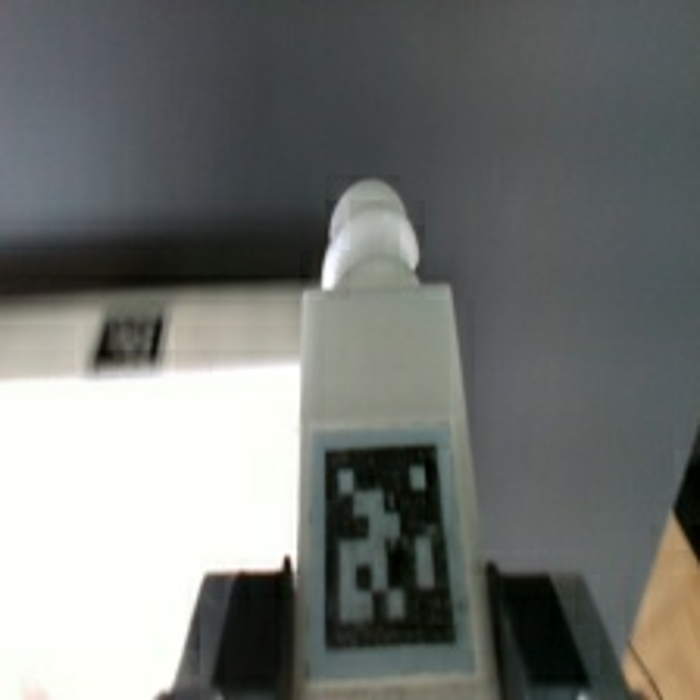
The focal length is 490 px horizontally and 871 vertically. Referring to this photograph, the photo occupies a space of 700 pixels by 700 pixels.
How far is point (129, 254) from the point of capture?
17.7cm

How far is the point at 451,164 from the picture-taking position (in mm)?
182

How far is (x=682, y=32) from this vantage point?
0.182 metres

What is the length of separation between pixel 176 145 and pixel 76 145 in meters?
0.032

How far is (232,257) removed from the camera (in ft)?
0.598

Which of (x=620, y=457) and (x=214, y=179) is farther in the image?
(x=620, y=457)

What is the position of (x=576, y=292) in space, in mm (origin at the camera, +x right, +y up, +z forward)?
(94, 13, 210)

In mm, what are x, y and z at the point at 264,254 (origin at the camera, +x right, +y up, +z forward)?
(-34, 19, 183)

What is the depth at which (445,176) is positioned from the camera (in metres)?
0.183

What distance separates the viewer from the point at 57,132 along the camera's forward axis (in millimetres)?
162

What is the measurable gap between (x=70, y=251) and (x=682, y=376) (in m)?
0.264

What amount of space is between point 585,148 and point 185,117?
0.147 meters

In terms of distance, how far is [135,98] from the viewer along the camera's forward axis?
0.531ft

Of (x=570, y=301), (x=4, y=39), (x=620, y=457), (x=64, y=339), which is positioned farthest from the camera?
(x=620, y=457)

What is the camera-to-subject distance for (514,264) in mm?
200

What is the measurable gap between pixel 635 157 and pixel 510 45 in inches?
2.56

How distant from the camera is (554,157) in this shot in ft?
0.616

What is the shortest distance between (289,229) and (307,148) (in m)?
0.019

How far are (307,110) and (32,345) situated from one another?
0.107 m

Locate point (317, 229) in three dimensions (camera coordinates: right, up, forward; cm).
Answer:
(-1.4, 2.4, 18.3)

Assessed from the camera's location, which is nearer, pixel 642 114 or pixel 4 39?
pixel 4 39

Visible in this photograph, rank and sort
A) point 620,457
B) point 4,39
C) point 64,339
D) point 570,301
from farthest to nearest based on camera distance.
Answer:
1. point 620,457
2. point 570,301
3. point 64,339
4. point 4,39

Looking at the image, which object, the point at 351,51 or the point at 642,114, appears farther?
the point at 642,114
